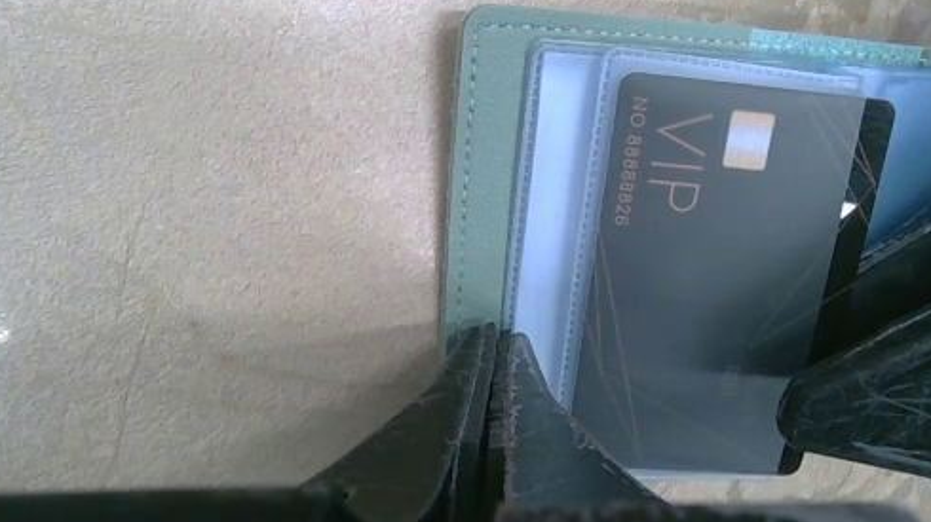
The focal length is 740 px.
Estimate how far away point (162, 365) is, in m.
0.129
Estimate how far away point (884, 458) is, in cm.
13.4
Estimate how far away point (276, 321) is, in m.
0.136
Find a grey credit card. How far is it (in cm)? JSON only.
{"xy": [741, 188], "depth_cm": 14.4}
